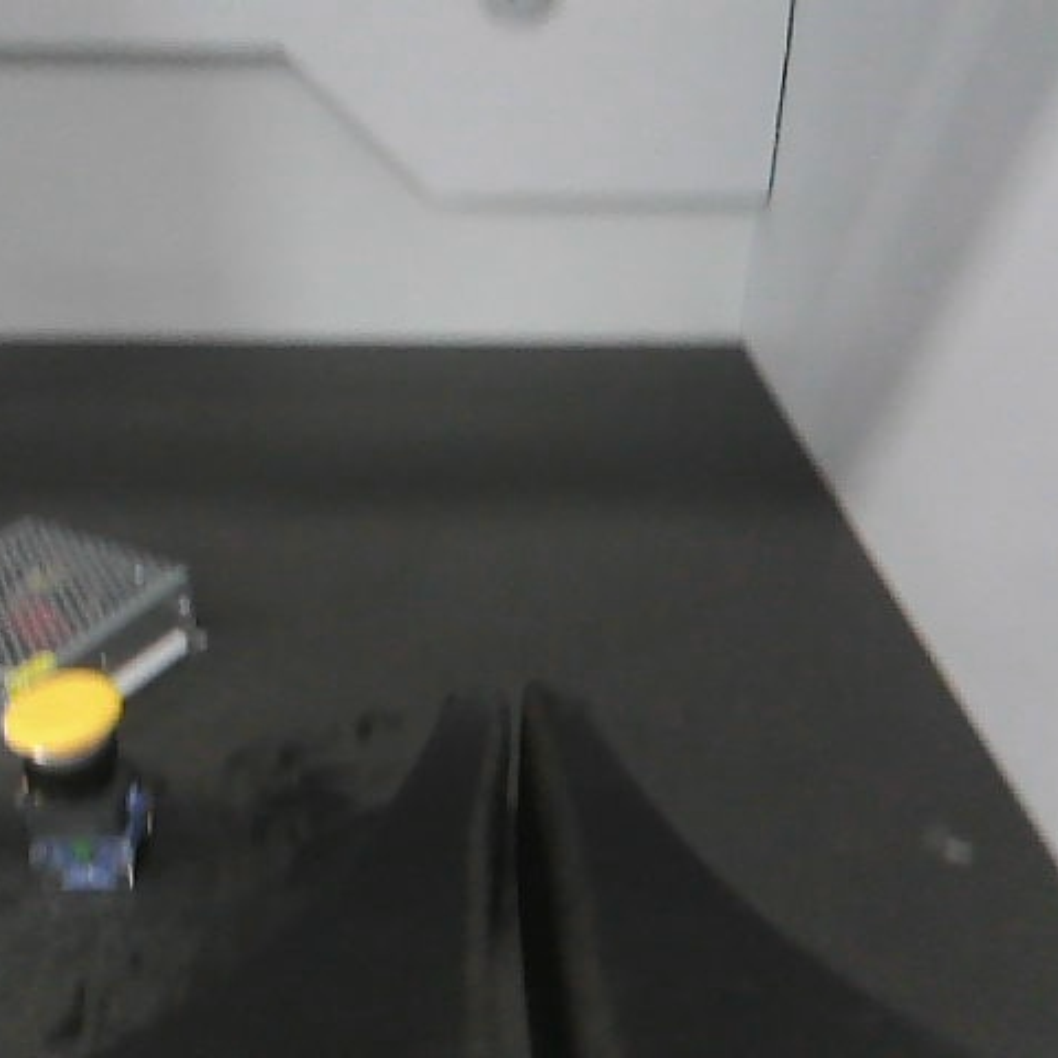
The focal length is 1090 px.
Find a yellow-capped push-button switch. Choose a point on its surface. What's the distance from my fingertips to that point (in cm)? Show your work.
Where the fingertips would meet: at (512, 765), depth ~ 12.0 cm
Yellow-capped push-button switch: at (65, 715), depth ~ 37.9 cm
Forward = object depth - fingertip depth = 37.9 - 12.0 = 25.9 cm
Right of the fingertips ~ -15.4 cm
Down from the fingertips ~ 4.7 cm
Total distance = sqrt(forward**2 + right**2 + down**2) = sqrt(25.9**2 + (-15.4)**2 + 4.7**2) = 30.5 cm
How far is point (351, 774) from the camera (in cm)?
46.0
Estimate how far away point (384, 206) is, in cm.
88.2
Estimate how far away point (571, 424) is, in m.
0.779
